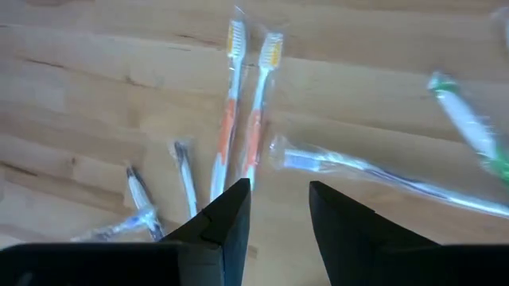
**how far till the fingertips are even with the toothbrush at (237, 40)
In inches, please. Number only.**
6.0

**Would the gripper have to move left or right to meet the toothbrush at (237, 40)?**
left

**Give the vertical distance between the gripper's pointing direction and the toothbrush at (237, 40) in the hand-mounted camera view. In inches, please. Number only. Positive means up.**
2.6

